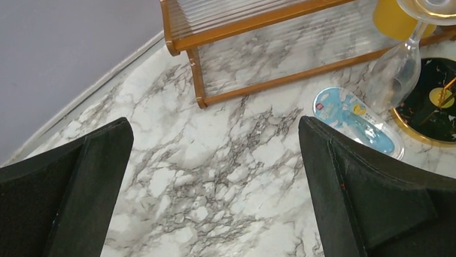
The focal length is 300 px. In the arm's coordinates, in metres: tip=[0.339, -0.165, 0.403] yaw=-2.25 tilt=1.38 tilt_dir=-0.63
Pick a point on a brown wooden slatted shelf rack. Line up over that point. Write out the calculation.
Brown wooden slatted shelf rack: pixel (217, 0)
Spot straight below the gripper: (276, 209)
Error right in the picture ~ -0.068 m
Error up in the picture ~ 0.339 m
Picture right, in the arm's axes = (cos(yaw), sin(yaw)) = (cos(-2.25), sin(-2.25)) = (-0.628, -0.778)
Picture up, in the arm's axes = (-sin(yaw), cos(yaw)) = (0.778, -0.628)
Move = error right * picture right + error up * picture up = -0.068 * (-0.628, -0.778) + 0.339 * (0.778, -0.628) = (0.306, -0.160) m
New position = tip + move = (0.339, -0.165) + (0.306, -0.160) = (0.645, -0.325) m
Distance to move = sqrt(0.306**2 + (-0.160)**2) = 0.345 m
Lined up already (within 0.02 m)? 0.345 >= 0.02, so no
